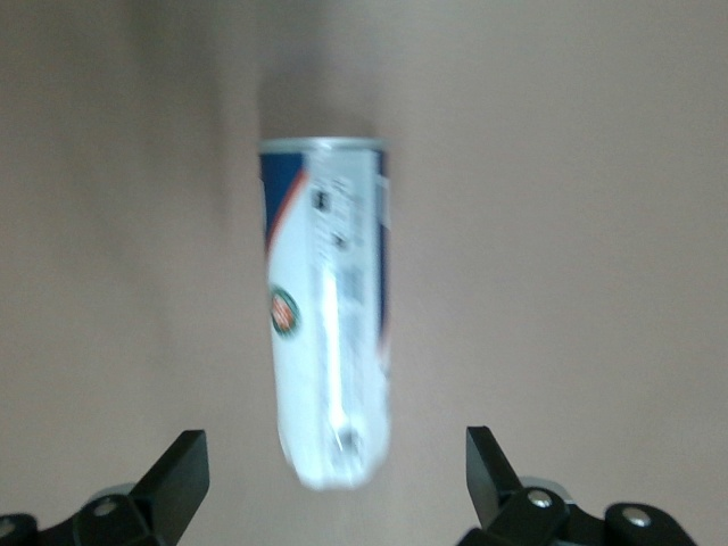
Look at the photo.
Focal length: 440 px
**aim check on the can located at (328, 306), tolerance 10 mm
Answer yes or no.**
no

